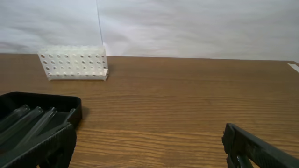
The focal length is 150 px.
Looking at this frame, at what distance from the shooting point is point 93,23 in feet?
1.86

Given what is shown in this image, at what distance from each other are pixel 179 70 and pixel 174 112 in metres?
0.21

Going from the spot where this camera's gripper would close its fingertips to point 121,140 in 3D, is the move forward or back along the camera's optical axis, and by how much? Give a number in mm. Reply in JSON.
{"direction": "forward", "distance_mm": 191}

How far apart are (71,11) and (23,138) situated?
45.2 centimetres

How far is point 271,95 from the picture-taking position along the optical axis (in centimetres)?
41.8

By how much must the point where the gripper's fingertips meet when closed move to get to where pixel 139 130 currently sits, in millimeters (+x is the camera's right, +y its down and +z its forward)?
(-18, 61, 210)

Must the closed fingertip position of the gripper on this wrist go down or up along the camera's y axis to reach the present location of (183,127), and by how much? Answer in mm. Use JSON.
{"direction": "down", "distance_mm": 57}

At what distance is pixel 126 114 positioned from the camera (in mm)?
348

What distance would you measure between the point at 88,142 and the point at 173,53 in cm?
45.7

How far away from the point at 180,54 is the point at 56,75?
44.6 centimetres

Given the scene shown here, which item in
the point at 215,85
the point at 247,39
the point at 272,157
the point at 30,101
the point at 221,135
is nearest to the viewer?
the point at 272,157

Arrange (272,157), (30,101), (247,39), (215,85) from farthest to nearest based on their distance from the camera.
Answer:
(247,39) > (215,85) > (30,101) > (272,157)

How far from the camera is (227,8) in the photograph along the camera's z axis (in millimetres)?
515

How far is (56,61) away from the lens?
0.44m

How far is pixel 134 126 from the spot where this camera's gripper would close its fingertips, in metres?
0.23

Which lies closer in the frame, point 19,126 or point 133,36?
point 19,126

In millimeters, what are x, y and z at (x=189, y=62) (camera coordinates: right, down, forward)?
(156, -87, 586)

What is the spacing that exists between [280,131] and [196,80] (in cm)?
23.6

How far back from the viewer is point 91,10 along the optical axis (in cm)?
54.2

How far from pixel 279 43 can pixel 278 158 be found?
0.70 metres

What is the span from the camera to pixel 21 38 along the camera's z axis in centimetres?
60.7

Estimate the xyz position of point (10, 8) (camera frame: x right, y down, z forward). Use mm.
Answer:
(-495, -275, 545)

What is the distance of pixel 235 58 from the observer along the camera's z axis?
24.22 inches

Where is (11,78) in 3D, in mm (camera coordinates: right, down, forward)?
(-426, -22, 473)

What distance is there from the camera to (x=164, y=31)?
0.57m

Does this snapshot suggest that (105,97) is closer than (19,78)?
Yes

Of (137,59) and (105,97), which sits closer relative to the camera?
(105,97)
